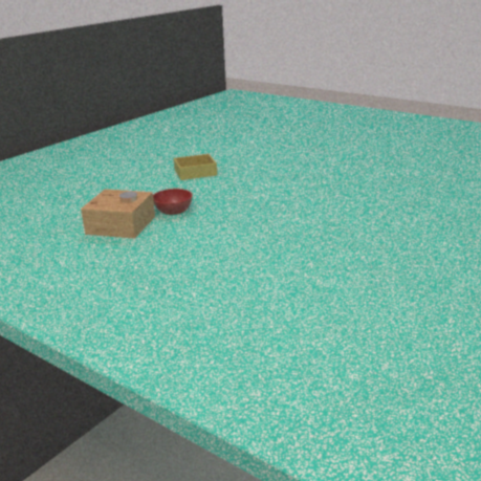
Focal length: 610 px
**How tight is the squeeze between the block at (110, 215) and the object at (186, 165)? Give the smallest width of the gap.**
18 cm

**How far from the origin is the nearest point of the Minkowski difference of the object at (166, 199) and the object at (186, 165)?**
11 cm

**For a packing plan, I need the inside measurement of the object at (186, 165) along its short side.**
6 cm

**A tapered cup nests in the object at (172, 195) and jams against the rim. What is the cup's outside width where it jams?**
7 cm

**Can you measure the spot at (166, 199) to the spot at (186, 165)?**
19 cm

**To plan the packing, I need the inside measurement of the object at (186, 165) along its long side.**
7 cm

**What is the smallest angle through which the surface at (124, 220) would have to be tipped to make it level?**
90°

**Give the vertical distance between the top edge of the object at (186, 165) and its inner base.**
2 cm

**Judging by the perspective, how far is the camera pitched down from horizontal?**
26°

